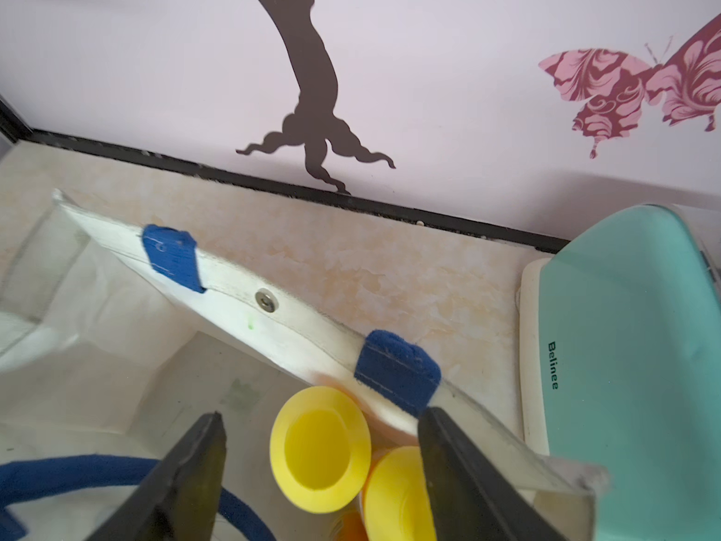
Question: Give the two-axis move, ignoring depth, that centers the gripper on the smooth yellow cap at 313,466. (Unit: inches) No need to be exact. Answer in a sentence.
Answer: Shift it 0 inches to the left and 3 inches down.

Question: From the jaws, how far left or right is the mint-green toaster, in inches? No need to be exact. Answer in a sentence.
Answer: I'd say 9 inches to the right.

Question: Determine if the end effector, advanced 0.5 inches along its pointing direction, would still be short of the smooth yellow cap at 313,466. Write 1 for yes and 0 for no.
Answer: 1

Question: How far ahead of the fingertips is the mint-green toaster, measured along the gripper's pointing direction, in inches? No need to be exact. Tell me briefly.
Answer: 5 inches along the approach axis.

